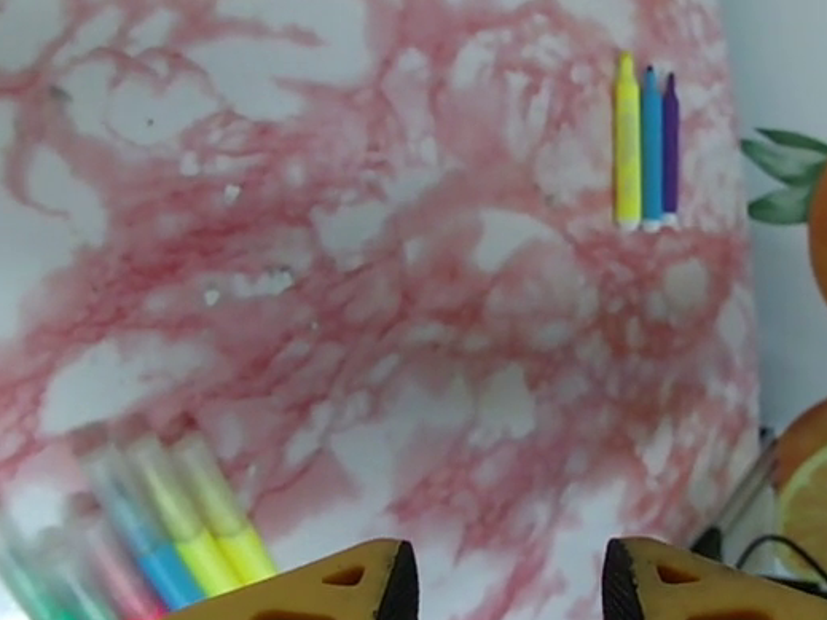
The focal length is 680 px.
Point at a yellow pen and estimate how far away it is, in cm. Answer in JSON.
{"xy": [625, 86], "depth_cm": 44.3}
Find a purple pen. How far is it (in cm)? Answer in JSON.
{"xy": [670, 93], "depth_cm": 50.1}
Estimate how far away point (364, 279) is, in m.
0.271
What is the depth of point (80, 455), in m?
0.169
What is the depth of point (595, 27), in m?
0.436
